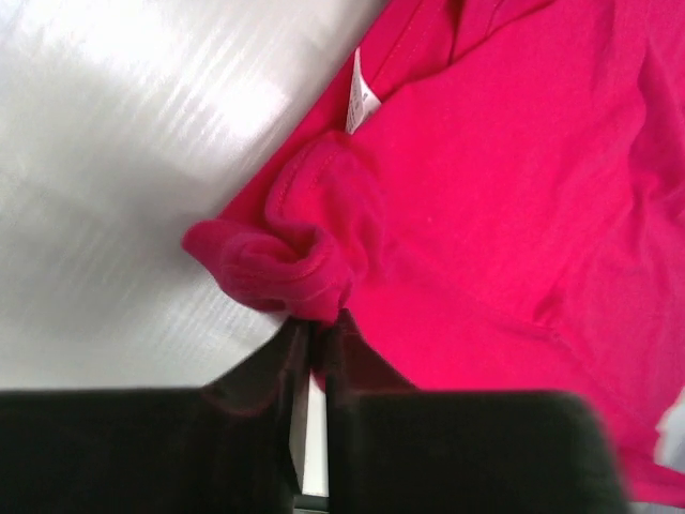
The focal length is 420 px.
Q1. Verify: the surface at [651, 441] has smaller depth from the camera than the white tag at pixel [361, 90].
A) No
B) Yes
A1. A

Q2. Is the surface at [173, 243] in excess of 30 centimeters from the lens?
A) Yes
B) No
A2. B

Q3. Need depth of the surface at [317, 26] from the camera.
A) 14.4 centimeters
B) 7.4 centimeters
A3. A

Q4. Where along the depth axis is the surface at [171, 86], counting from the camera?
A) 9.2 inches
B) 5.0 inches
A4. B

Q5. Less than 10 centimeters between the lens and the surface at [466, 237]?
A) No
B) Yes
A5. A

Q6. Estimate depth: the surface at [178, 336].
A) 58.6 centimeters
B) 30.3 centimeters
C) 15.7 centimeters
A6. C

